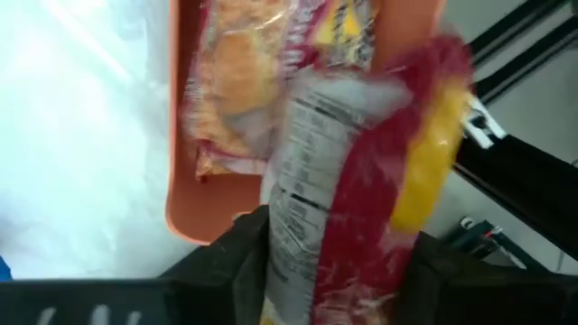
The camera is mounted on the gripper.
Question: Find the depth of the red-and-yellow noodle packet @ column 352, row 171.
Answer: 6.6cm

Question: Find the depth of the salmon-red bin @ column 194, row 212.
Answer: 20.7cm

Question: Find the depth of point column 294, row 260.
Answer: 7.7cm

